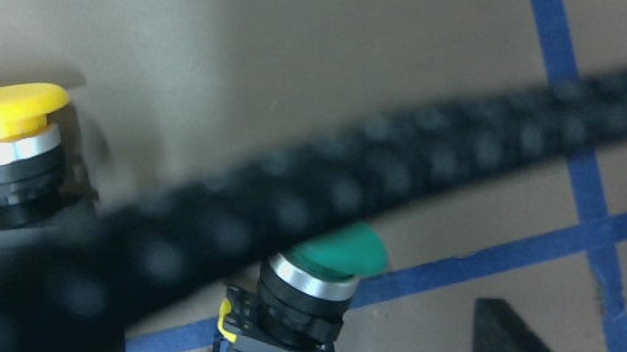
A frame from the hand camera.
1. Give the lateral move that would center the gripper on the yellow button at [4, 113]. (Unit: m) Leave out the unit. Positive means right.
-0.083
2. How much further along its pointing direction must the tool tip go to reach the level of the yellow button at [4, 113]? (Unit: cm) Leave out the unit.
1.0
